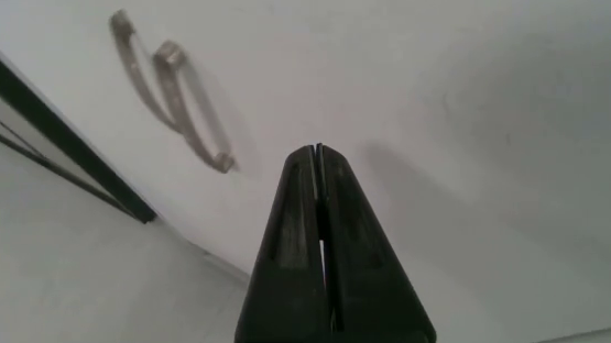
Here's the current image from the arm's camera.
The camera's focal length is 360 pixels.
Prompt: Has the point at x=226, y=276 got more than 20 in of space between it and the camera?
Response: Yep.

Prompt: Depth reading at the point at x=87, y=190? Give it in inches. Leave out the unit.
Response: 42.0

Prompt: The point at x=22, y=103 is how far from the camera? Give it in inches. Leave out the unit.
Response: 23.0

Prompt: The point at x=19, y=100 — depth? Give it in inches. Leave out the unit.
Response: 22.8

